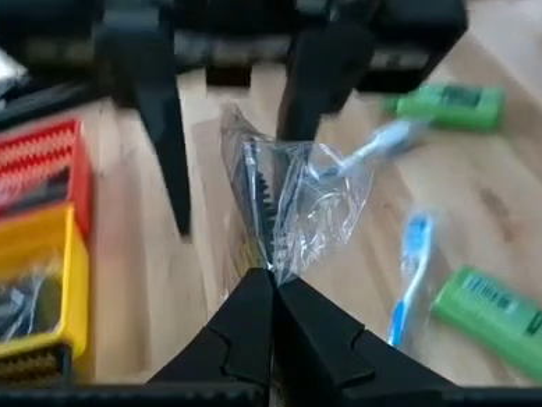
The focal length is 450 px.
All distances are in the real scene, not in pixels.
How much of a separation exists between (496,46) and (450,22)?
1.101 ft

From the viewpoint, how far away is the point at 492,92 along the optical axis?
39.6cm

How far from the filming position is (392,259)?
1.110 feet

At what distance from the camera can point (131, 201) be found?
0.42 m

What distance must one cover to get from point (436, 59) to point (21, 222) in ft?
1.04

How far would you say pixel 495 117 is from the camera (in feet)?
1.27

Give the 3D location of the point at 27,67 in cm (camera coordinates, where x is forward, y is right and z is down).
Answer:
(18.1, -10.2, -5.7)

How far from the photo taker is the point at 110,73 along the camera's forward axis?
17.6 centimetres

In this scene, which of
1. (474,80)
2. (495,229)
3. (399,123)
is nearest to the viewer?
(495,229)

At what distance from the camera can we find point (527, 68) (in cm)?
44.1

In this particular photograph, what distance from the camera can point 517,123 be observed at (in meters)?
0.40

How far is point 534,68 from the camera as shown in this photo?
440 millimetres

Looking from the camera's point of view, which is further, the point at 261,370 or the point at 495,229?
the point at 495,229

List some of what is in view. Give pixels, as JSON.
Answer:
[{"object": "clear plastic wrapper", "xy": [264, 194]}]

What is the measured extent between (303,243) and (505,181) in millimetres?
308

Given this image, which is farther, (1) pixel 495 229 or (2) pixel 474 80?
(2) pixel 474 80

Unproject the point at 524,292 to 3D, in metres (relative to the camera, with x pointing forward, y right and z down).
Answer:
(0.309, 0.166, 0.059)

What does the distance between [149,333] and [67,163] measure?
0.20m
